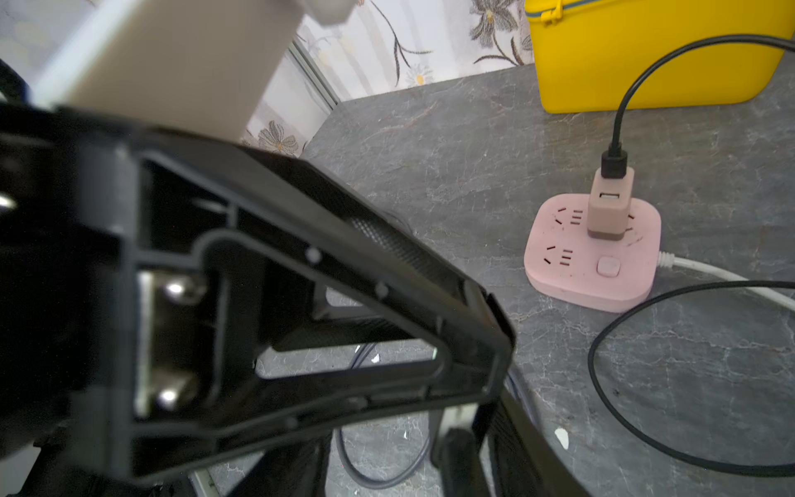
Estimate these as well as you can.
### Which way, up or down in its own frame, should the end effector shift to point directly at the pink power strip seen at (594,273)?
Down.

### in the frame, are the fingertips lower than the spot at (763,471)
No.

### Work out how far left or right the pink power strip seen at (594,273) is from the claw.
Right: 159mm.

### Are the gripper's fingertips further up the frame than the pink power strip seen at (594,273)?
No.

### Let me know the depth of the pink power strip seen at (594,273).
About 235mm.

